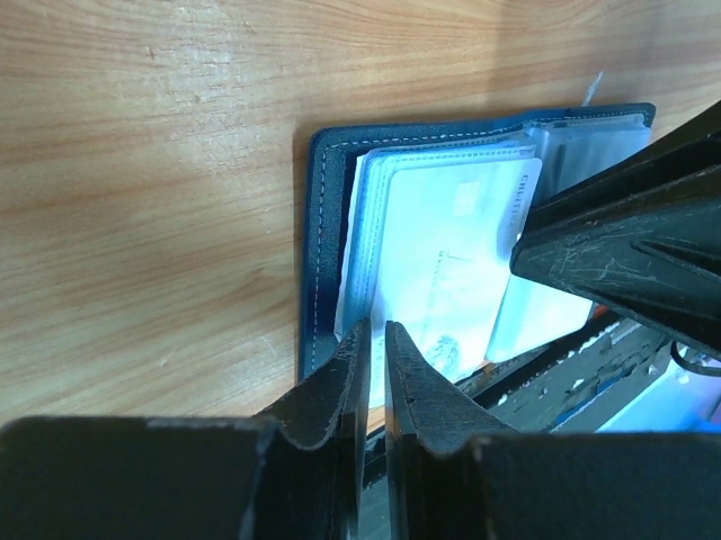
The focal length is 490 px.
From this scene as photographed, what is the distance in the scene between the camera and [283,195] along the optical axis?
0.396 feet

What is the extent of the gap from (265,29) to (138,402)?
9.3 centimetres

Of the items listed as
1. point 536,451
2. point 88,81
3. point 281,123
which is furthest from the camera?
point 281,123

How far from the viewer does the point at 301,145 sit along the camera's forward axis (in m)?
0.117

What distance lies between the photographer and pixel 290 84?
0.109m

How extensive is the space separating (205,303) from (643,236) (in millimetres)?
121

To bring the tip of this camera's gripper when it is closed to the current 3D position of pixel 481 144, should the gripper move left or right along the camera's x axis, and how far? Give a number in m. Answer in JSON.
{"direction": "right", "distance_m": 0.030}

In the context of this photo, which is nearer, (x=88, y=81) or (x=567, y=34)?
(x=88, y=81)

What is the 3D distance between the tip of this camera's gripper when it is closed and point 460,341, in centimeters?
3.9

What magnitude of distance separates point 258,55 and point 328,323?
74 millimetres

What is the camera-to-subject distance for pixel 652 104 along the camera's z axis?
0.664ft

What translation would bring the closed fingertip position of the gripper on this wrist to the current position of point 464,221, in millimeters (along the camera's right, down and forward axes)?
(26, -33, -5)

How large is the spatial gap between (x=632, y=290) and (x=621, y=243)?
20mm

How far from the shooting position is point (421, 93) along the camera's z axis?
0.131 m

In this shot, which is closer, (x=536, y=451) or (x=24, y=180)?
(x=536, y=451)

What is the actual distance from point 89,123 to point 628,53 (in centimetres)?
18.0

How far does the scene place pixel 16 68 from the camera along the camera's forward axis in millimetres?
82

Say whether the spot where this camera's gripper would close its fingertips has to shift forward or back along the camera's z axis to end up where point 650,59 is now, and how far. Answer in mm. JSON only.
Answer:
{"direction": "forward", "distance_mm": 37}

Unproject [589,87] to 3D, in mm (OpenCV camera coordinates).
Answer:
(83, -66, 172)

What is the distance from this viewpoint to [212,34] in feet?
0.313

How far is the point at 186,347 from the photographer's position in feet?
0.410

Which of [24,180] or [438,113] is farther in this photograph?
[438,113]

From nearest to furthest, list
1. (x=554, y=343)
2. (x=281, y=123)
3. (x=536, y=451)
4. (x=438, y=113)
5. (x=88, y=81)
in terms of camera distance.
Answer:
(x=536, y=451)
(x=88, y=81)
(x=281, y=123)
(x=438, y=113)
(x=554, y=343)

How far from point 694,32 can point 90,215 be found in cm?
23.3

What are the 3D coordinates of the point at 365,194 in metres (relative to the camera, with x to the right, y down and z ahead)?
(0.001, -0.019, 0.124)

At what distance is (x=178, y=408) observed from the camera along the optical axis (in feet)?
0.434

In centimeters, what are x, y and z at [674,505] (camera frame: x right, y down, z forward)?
(2.0, 1.5, 3.0)
